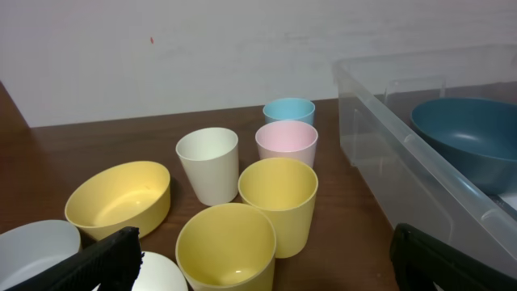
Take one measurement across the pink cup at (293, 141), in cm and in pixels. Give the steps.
True size ≈ 7.7 cm
Opposite edges: (255, 136), (316, 145)
Size in pixels = √((316 − 255)² + (145 − 136)²) = 62 px
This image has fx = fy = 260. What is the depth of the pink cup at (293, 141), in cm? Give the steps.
Depth = focal length × true size / size in pixels = 260 × 7.7 / 62 = 32.3 cm
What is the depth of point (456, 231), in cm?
17.1
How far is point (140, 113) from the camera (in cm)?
61.8
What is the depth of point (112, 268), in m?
0.079
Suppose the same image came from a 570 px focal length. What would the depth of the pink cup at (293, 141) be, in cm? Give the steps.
Depth = focal length × true size / size in pixels = 570 × 7.7 / 62 = 70.8 cm
